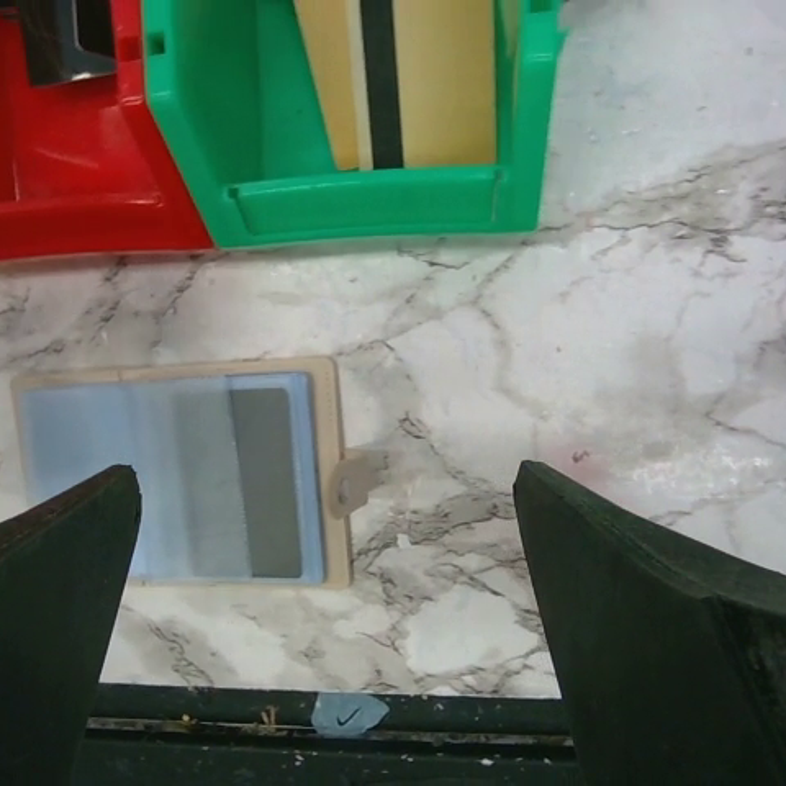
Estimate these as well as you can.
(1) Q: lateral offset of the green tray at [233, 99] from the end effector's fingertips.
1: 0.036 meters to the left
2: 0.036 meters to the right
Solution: 1
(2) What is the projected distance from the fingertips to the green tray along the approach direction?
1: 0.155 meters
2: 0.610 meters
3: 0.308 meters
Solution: 1
